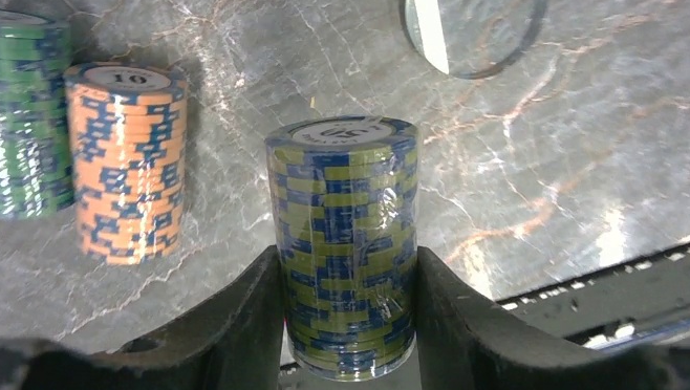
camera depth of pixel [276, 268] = 12.4 cm
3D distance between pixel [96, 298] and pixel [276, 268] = 15.3 cm
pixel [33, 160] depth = 15.9 cm
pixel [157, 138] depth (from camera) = 16.1 cm
